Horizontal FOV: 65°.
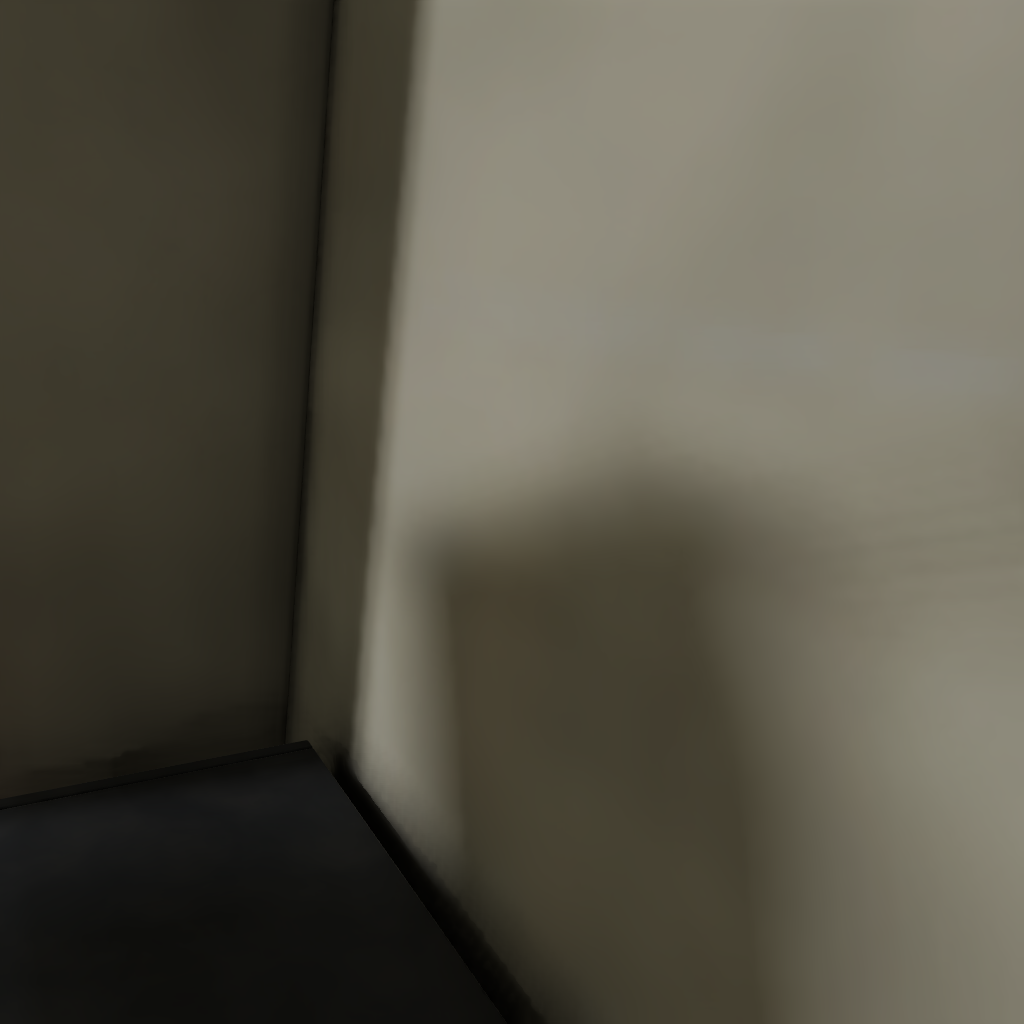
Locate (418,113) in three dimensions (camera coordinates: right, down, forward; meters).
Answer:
(-0.055, -0.233, 0.474)

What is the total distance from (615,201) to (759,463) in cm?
13.2

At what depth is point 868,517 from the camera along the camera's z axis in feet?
0.804

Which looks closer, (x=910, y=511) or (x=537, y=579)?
(x=910, y=511)

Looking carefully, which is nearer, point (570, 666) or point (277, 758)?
point (570, 666)

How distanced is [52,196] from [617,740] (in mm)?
478

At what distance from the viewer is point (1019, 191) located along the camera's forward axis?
207 mm

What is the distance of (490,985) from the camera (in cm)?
43.5

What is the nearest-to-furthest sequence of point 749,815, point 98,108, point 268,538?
point 749,815
point 98,108
point 268,538

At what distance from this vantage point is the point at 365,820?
569 millimetres

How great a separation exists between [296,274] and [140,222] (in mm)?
110

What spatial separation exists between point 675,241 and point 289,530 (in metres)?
0.443

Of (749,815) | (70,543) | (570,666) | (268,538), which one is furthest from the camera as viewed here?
(268,538)

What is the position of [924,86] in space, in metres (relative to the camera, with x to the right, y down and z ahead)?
(0.116, -0.119, 0.227)

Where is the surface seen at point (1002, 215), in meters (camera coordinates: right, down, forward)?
(0.128, -0.077, 0.211)

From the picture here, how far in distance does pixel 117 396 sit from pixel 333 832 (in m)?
0.329

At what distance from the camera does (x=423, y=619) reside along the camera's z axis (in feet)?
1.599

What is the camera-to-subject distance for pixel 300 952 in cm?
40.9

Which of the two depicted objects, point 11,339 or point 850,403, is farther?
point 11,339

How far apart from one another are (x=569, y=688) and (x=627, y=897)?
90 millimetres

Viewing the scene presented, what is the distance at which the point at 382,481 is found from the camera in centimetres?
52.9

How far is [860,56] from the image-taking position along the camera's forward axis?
24.3 centimetres

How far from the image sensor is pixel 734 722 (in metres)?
0.290
